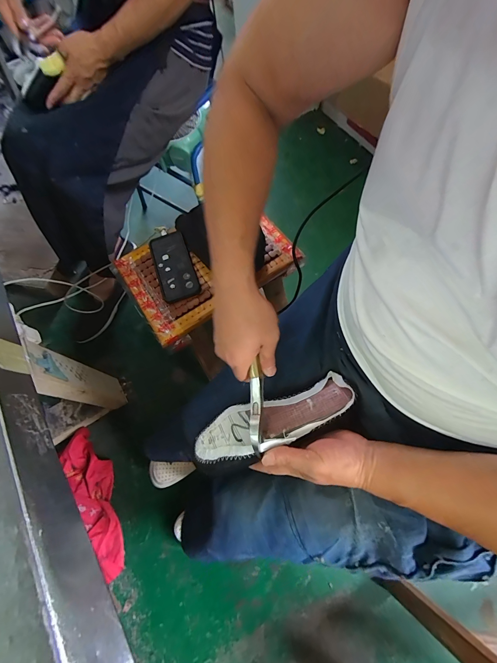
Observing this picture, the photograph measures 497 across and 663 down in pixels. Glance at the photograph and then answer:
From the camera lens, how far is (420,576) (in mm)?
334

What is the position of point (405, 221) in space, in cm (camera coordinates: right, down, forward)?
(13.4, -9.3, 24.0)

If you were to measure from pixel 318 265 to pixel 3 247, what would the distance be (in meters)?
1.357

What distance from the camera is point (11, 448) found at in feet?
0.884

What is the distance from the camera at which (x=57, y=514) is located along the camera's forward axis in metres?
0.267

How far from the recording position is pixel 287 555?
0.378 metres

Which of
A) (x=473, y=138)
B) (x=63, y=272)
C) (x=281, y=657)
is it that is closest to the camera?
(x=473, y=138)

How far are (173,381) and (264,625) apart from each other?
2.450ft

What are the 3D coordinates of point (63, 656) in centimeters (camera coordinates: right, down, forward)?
(-13.8, 24.3, 21.2)

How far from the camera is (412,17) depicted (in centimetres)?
17.3

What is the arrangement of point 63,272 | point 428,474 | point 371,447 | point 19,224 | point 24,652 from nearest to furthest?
point 24,652
point 428,474
point 371,447
point 63,272
point 19,224

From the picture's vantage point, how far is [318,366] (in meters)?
0.419

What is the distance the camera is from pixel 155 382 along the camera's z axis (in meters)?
1.054

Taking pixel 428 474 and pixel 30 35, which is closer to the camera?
pixel 428 474

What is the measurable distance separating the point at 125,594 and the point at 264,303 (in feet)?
3.216

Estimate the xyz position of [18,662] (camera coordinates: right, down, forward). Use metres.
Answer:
(-0.175, 0.252, 0.215)

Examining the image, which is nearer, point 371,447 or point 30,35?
point 371,447

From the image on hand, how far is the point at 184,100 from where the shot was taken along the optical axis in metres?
0.784

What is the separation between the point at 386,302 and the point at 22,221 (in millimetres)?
1541

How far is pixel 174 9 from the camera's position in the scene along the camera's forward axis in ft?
1.985

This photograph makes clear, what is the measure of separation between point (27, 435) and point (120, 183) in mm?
747

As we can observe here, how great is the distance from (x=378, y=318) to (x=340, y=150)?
1372 mm

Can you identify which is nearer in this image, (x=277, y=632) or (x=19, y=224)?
(x=277, y=632)
